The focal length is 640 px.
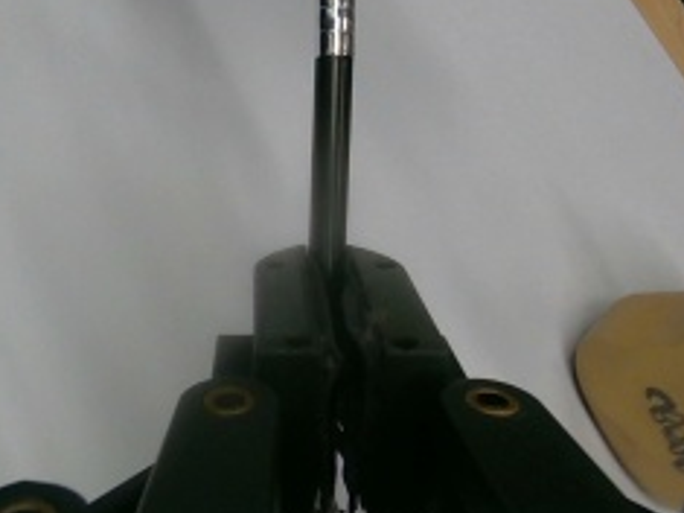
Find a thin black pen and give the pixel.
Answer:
[330, 112]

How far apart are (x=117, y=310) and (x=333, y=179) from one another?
118 mm

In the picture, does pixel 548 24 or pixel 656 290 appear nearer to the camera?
pixel 656 290

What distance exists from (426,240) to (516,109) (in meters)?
0.095

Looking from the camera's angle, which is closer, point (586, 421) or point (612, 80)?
point (586, 421)

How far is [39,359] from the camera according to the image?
16.9 cm

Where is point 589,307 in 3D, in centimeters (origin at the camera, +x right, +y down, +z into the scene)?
(10.3, 2.2, 28.0)

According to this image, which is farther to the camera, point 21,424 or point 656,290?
point 656,290

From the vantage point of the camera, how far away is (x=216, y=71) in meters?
0.234

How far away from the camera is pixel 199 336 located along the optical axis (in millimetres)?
194

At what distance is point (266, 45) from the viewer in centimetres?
24.9

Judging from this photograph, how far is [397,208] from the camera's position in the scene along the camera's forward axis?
0.823ft

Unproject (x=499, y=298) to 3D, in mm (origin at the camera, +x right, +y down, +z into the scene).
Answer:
(61, 17, 259)

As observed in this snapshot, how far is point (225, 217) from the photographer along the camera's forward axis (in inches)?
8.42

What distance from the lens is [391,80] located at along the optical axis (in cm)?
27.5

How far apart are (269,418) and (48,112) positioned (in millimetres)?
169

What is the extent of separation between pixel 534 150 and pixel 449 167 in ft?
0.171

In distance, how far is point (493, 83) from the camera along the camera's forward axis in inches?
12.03
